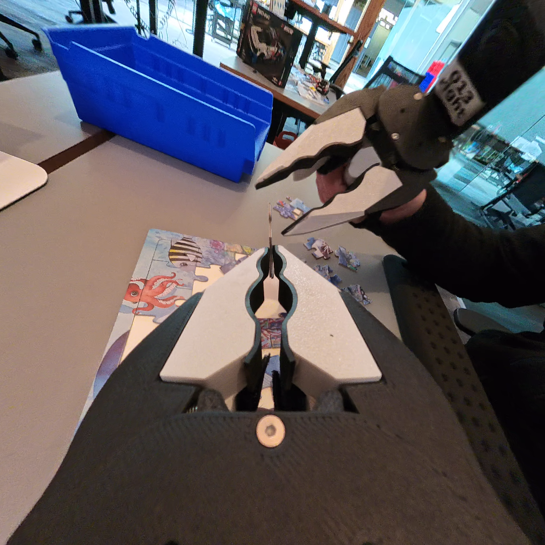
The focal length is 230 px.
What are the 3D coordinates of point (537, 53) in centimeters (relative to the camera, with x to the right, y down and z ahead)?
(13.3, -11.0, 11.5)

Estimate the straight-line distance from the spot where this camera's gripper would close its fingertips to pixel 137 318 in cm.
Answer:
15.3

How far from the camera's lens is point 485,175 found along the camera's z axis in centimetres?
393.9

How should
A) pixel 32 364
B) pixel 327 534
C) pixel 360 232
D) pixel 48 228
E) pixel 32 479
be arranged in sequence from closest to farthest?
pixel 327 534, pixel 32 479, pixel 32 364, pixel 48 228, pixel 360 232

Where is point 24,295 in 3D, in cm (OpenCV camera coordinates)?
(-20.9, 2.0, 19.3)

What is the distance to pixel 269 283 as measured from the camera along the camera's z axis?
296 millimetres

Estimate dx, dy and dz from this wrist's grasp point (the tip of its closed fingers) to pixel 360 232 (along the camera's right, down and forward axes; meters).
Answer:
(0.179, -0.066, 0.312)

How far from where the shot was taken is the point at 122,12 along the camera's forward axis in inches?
108.66

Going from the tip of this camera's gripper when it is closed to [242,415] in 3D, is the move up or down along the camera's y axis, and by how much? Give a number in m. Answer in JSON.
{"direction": "down", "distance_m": 0.048}

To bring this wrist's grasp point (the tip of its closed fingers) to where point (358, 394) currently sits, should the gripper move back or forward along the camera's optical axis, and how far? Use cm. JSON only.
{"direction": "back", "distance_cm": 9.2}

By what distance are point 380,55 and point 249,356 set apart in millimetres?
6467

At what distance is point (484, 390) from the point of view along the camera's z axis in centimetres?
31.4

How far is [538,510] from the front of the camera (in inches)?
8.52

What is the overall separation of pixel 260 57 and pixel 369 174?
1.727m

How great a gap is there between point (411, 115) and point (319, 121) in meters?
0.075

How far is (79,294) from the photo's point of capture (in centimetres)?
20.9

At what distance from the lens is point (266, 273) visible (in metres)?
0.130

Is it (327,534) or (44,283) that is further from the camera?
(44,283)

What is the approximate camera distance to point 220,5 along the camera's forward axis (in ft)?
13.683

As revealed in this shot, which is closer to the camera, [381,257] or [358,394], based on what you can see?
[358,394]

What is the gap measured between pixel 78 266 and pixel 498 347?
558 millimetres

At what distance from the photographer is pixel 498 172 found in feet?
12.263

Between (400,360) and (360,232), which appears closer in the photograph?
(400,360)

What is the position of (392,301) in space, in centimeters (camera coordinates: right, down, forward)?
(19.1, 4.6, 36.5)

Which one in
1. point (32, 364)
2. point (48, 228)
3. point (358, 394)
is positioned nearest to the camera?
point (358, 394)

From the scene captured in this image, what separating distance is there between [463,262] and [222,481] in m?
0.444

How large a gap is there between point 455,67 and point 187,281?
0.284m
